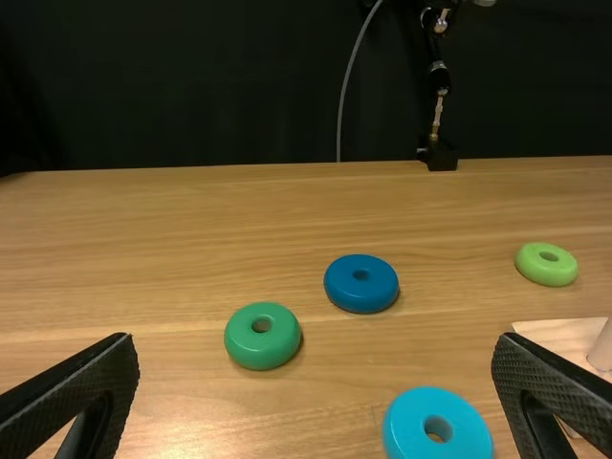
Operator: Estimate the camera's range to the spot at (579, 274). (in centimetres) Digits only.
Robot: 36.8
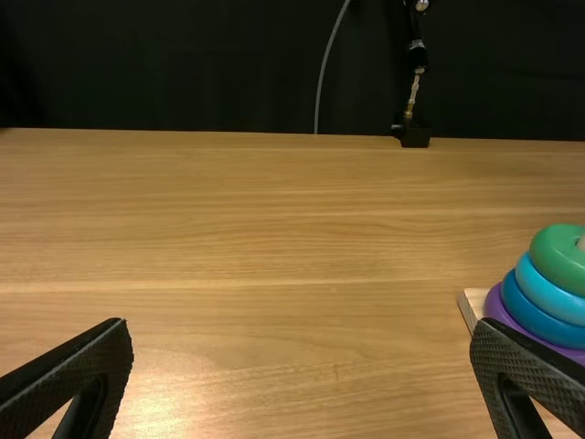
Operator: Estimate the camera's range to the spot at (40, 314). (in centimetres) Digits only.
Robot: 27.3
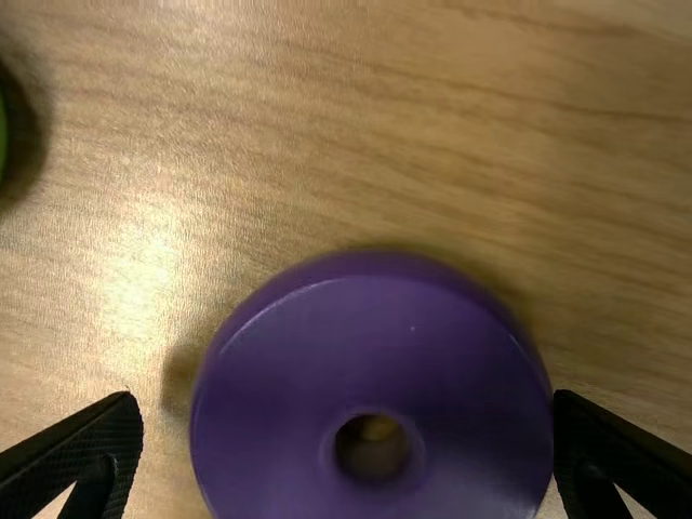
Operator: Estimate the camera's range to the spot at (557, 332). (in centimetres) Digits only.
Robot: 9.7
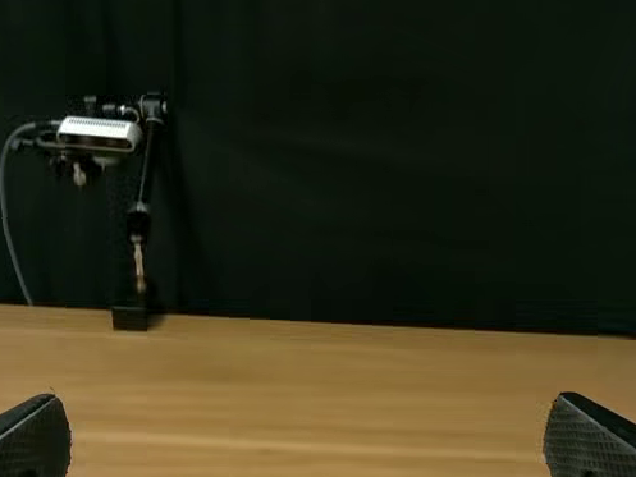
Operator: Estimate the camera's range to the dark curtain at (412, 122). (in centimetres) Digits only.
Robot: 69.1
